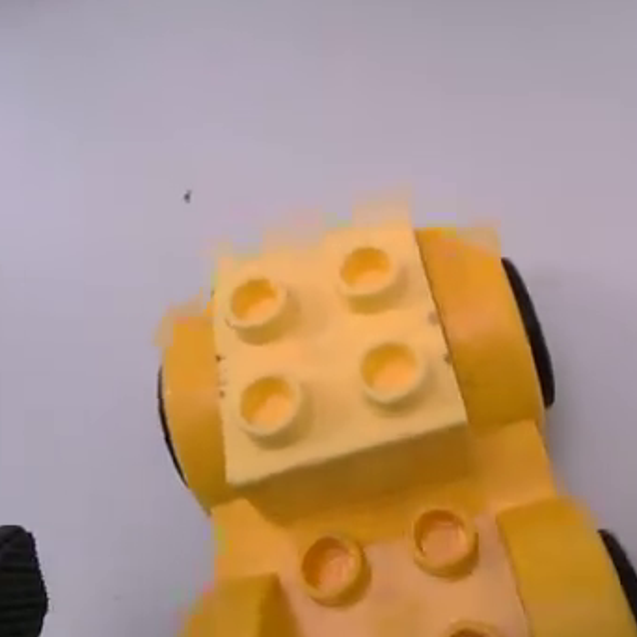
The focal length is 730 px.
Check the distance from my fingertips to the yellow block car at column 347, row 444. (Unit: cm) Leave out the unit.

2

